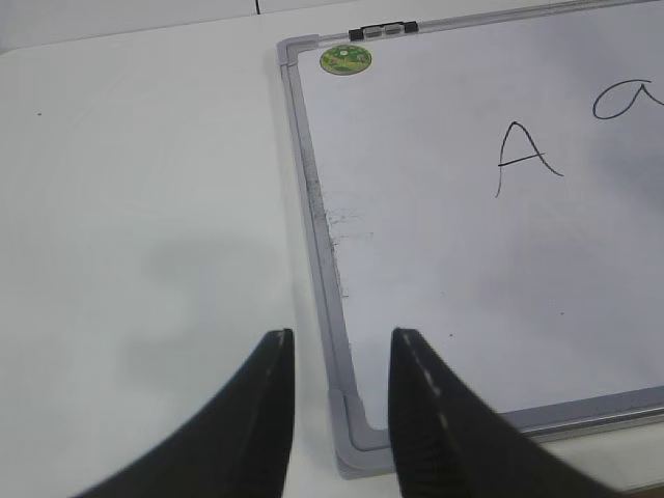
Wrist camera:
For the fingers to line up with the grey frame strip at (363, 446), the hand should shift 0.014 metres right.
The Euclidean distance from the gripper fingertips to the board at (482, 170) is 0.327 metres.
The forward offset of the grey frame strip at (363, 446) from the gripper's fingertips along the gripper's axis is 0.121 metres.
The gripper-frame vertical offset from the gripper line to the grey frame strip at (363, 446) comes out to 0.140 metres down.
